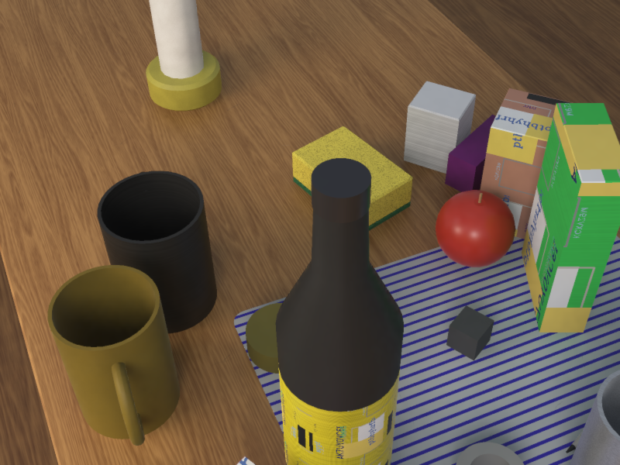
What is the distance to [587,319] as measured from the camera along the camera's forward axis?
2.332 feet

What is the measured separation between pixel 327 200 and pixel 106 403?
302mm

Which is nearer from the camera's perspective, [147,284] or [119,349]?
[119,349]

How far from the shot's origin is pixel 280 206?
842mm

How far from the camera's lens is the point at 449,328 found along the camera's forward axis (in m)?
0.700

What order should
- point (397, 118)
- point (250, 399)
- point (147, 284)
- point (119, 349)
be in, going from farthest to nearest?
point (397, 118), point (250, 399), point (147, 284), point (119, 349)

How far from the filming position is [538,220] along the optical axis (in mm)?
726

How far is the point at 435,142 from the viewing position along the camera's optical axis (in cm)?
85.1

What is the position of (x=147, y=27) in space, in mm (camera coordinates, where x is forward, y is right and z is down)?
(1083, -209, -264)

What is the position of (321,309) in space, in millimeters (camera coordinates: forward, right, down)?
(460, 6, 42)

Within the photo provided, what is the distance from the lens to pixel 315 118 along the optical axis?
37.12 inches

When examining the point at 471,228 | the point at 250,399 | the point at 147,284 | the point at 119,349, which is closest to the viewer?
the point at 119,349

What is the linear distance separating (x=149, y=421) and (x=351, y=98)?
46.7 cm

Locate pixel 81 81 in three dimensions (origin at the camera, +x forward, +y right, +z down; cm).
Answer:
(100.1, -27.1, -17.9)

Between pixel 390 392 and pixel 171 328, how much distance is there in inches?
10.81

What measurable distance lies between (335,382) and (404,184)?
36.4 cm

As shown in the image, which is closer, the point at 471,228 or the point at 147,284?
the point at 147,284

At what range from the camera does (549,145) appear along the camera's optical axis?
69.0 cm

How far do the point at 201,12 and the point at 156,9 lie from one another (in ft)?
0.752

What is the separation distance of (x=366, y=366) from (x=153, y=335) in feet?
0.634

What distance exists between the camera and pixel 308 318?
467mm

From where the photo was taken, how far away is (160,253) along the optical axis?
0.662 m

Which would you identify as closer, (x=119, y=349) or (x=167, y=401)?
(x=119, y=349)
